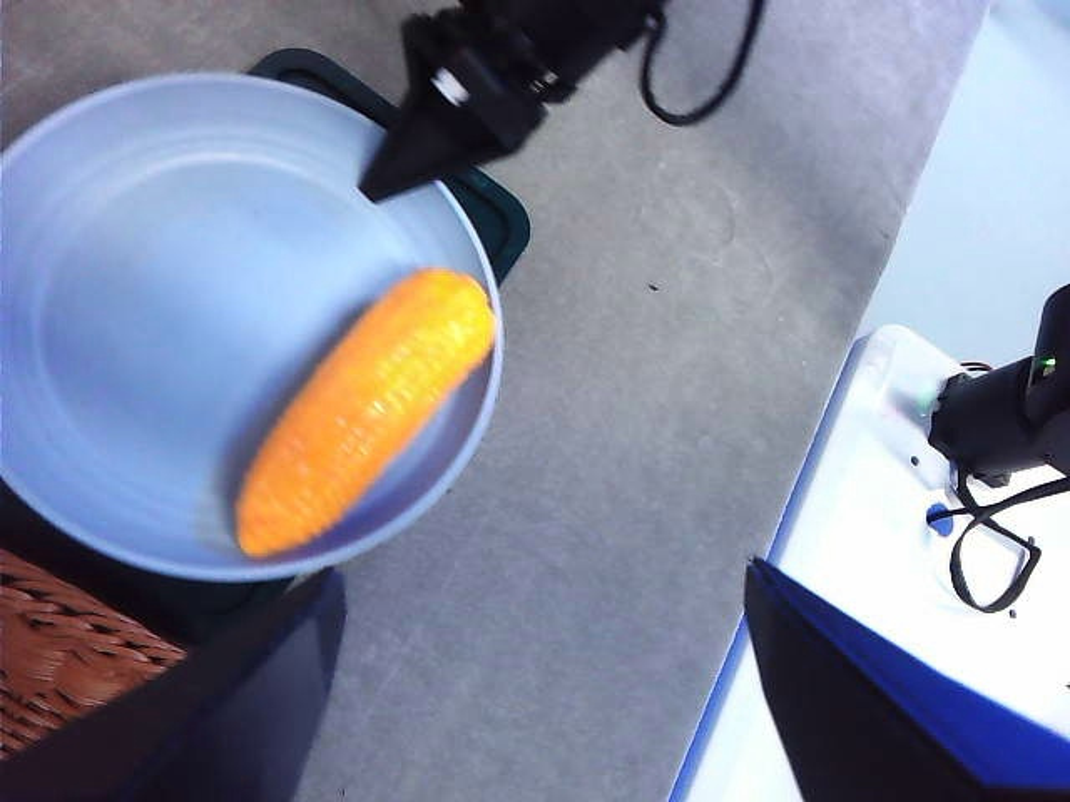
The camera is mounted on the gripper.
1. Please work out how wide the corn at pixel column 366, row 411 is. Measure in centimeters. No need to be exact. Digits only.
5
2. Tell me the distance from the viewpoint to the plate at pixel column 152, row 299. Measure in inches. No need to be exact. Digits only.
12
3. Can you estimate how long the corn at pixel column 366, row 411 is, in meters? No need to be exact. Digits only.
0.14
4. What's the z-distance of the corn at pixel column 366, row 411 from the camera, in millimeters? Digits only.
297
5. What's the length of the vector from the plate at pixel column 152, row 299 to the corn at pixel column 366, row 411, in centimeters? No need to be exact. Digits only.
10
